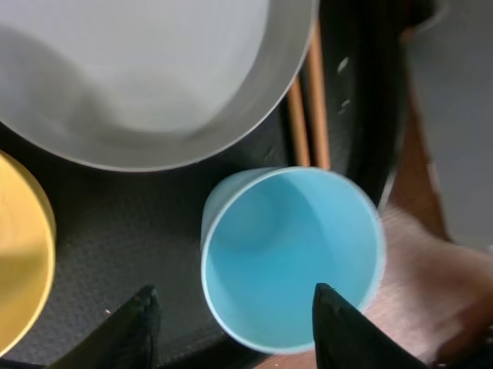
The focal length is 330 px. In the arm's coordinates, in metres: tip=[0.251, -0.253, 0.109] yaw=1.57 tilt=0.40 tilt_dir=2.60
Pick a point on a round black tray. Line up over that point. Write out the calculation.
Round black tray: at (127, 214)
Going straight down, the gripper lands at: (197, 217)
Offset right in the image ≈ -0.041 m
Offset up in the image ≈ 0.004 m
Image right, in the arm's axes = (cos(yaw), sin(yaw)) = (cos(1.57), sin(1.57)) = (0.001, 1.000)
Image up, in the arm's axes = (-sin(yaw), cos(yaw)) = (-1.000, 0.001)
Move = offset right * image right + offset up * image up = -0.041 * (0.001, 1.000) + 0.004 * (-1.000, 0.001) = (-0.004, -0.041) m
Goal = tip + move = (0.251, -0.253) + (-0.004, -0.041) = (0.247, -0.294) m
Distance to move = sqrt((-0.004)^2 + (-0.041)^2) = 0.041 m
Lined up before the move (within 0.02 m)? 0.041 >= 0.02, so no
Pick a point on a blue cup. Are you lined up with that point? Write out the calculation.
Blue cup: at (292, 230)
Going straight down, the gripper lands at: (197, 217)
Offset right in the image ≈ 0.053 m
Offset up in the image ≈ -0.003 m
Image right, in the arm's axes = (cos(yaw), sin(yaw)) = (cos(1.57), sin(1.57)) = (0.001, 1.000)
Image up, in the arm's axes = (-sin(yaw), cos(yaw)) = (-1.000, 0.001)
Move = offset right * image right + offset up * image up = 0.053 * (0.001, 1.000) + (-0.003) * (-1.000, 0.001) = (0.003, 0.053) m
Goal = tip + move = (0.251, -0.253) + (0.003, 0.053) = (0.254, -0.200) m
Distance to move = sqrt(0.003^2 + 0.053^2) = 0.053 m
Lined up (within 0.02 m)? 0.053 >= 0.02, so no
